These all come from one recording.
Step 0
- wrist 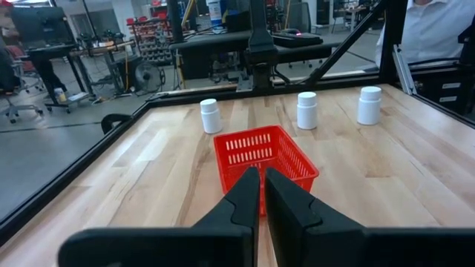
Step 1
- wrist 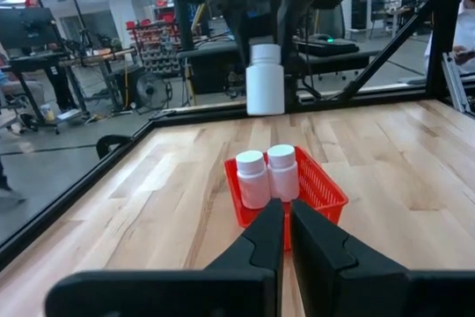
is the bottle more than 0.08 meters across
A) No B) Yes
A
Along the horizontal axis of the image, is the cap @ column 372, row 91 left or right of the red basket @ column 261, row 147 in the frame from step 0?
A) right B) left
A
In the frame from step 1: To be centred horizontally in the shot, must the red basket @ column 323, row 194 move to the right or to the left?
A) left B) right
A
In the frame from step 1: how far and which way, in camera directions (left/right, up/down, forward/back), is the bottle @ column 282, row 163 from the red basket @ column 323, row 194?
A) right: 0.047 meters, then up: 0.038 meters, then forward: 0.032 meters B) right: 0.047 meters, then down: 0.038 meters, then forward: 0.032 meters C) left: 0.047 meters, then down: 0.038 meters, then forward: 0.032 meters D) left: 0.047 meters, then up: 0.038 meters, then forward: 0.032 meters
D
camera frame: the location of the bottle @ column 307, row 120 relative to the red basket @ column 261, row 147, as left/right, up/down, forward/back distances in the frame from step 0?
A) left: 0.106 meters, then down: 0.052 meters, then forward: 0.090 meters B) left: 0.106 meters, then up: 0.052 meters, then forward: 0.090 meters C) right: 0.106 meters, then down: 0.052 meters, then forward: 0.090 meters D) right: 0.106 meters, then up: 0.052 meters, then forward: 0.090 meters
D
